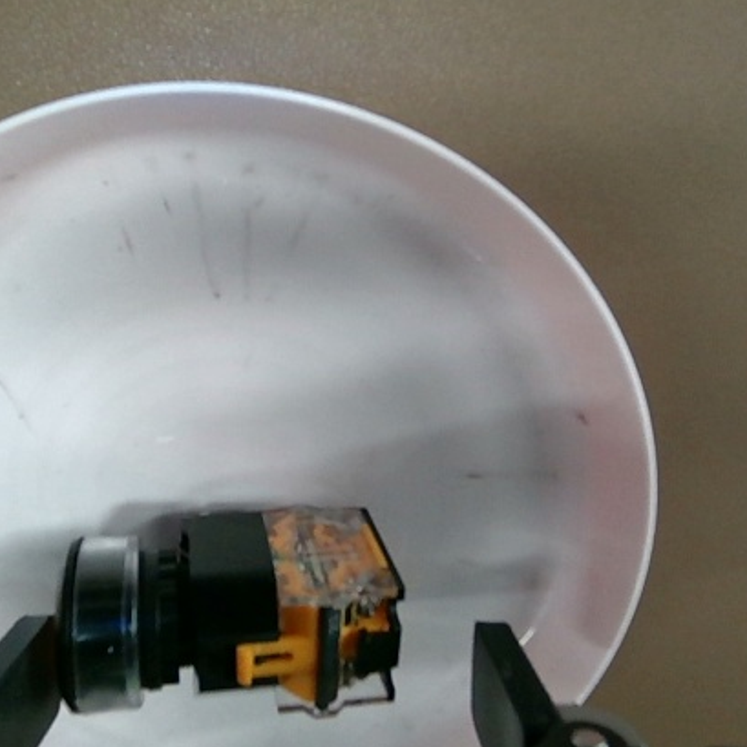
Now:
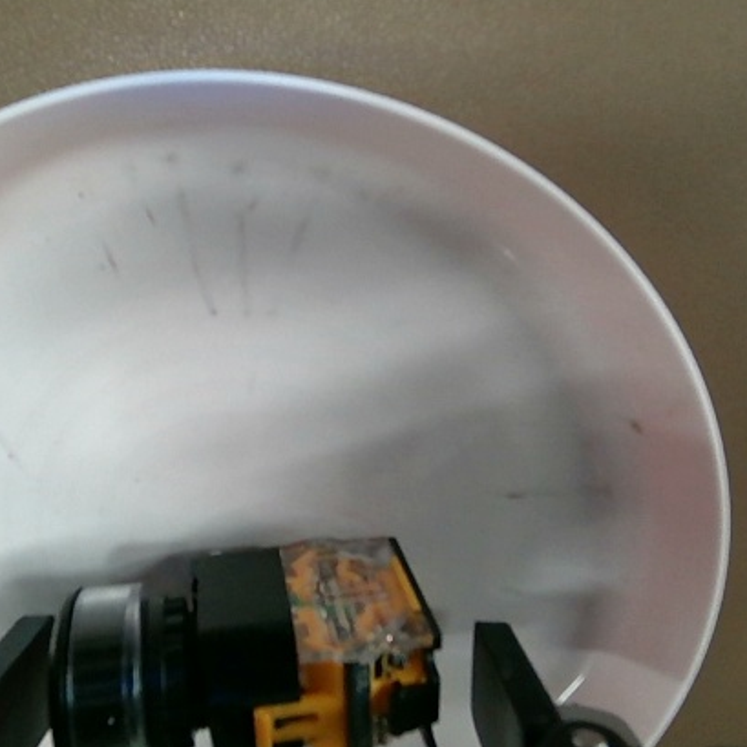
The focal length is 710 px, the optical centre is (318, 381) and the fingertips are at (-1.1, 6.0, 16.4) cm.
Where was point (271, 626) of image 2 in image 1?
[255, 574]
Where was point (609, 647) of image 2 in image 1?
[550, 614]
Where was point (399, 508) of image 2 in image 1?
[370, 482]
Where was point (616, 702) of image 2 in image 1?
[553, 662]
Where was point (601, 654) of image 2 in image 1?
[544, 620]
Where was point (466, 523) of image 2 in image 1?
[430, 497]
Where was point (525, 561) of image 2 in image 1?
[480, 534]
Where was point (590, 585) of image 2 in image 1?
[535, 558]
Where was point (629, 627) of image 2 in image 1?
[568, 597]
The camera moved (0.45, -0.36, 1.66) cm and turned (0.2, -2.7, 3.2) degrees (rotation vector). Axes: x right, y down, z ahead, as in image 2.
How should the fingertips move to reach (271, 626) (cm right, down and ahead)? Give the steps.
Match in image 1: (255, 574)
Lens distortion: small
With the camera's turn undone = (255, 574) rotated by (-0.2, 2.7, -3.2) degrees = (299, 578)
Shift in y = 578 − 626 = -48 px
Pixels from centre = 578 − 381 = 197 px
Depth = (focal length × move down − pixels from centre × move ahead) / shift = (710 × (-0.36) − 197 × 1.66) / (-48) = (-255.6 − 327.02) / (-48) = -582.62 / (-48) = 12.1 cm
Right of the camera = (x − centre x) × depth / focal length = (271 − 318) × 12.1 / 710 = -0.8 cm
Down from the camera = (y − centre y) × depth / focal length = (626 − 381) × 12.1 / 710 = 4.2 cm
From the fingertips = (right, down, depth) − fingertips = (-0.8, 4.2, 12.1) − (-1.1, 6.0, 16.4) = (0.3, -1.8, -4.3) cm
Between the fingers? no
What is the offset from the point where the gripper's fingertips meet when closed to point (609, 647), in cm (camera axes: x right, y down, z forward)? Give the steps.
Match in image 1: (550, 614)
Lens distortion: small
With the camera's turn undone = (550, 614) rotated by (-0.2, 2.7, -3.2) degrees = (601, 606)
Shift in y = 606 − 647 = -41 px
Pixels from centre = 606 − 381 = 225 px
Depth = (focal length × move down − pixels from centre × move ahead) / shift = (710 × (-0.36) − 225 × 1.66) / (-41) = (-255.6 − 373.5) / (-41) = -629.1 / (-41) = 15.3 cm
Right of the camera = (x − centre x) × depth / focal length = (609 − 318) × 15.3 / 710 = 6.3 cm
Down from the camera = (y − centre y) × depth / focal length = (647 − 381) × 15.3 / 710 = 5.7 cm
From the fingertips = (right, down, depth) − fingertips = (6.3, 5.7, 15.3) − (-1.1, 6.0, 16.4) = (7.4, -0.3, -1.1) cm
Between the fingers? no
